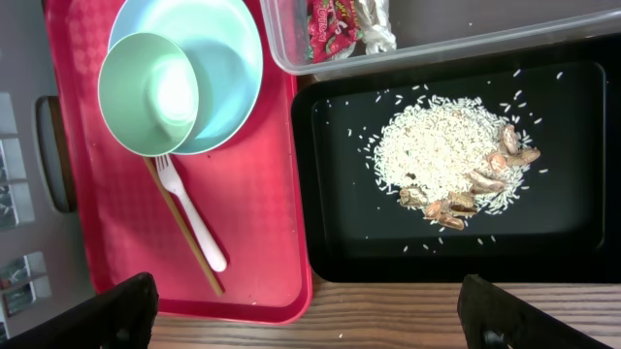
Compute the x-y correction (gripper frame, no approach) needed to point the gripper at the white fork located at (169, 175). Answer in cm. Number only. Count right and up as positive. -16.0, -8.1
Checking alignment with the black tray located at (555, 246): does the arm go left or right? right
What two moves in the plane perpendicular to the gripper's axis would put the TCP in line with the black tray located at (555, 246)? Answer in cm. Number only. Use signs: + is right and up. 22.2, -10.4
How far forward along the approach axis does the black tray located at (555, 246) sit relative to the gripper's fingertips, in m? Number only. 0.157
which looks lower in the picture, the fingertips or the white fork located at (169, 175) the fingertips
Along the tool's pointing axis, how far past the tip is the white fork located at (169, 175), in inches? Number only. 10.0
